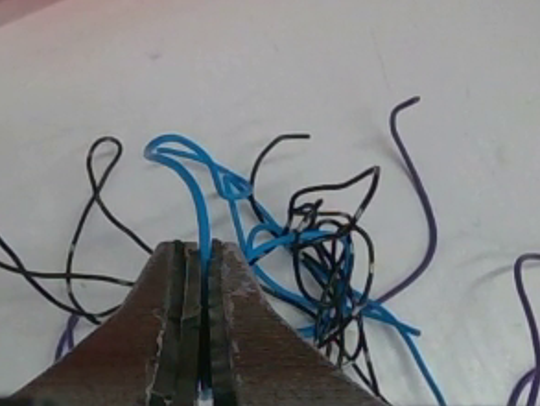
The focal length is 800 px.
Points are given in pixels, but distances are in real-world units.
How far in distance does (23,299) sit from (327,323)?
9.4 cm

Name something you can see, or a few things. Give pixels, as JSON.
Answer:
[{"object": "cables", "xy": [310, 248]}]

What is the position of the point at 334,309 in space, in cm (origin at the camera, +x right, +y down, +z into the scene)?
(1.8, 3.3, 24.8)

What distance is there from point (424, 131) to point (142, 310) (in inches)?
7.28

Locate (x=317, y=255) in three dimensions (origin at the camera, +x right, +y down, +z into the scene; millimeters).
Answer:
(14, 17, 255)

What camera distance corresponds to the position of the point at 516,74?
283 millimetres

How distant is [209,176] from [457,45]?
102 millimetres

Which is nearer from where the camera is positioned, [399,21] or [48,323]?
[48,323]

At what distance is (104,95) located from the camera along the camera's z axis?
0.267m

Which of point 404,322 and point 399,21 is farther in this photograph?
point 399,21

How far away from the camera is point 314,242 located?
253 mm

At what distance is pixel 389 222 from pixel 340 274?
0.025 meters

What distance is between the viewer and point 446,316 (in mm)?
252

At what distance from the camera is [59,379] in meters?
0.083

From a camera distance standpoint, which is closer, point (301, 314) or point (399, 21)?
point (301, 314)

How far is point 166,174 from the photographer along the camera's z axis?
0.260 meters

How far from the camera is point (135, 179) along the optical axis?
10.16 inches

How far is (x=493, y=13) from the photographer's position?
0.290 metres
